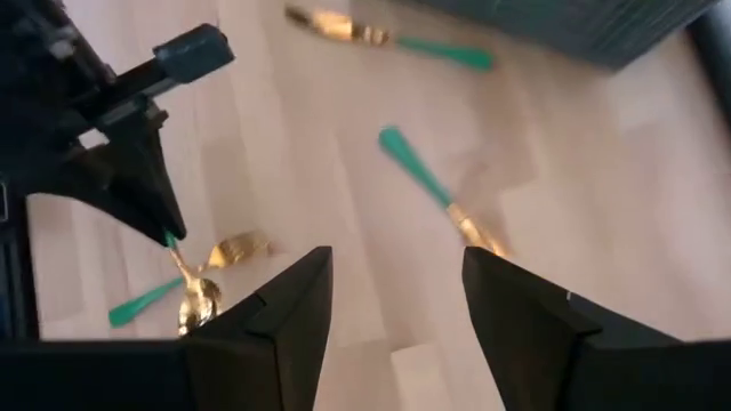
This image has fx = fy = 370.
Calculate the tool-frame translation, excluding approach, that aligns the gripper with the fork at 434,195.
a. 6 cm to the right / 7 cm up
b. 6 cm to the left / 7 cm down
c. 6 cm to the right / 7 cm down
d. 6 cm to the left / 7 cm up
c
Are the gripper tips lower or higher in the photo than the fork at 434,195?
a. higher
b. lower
b
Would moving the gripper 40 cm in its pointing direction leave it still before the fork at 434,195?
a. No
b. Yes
a
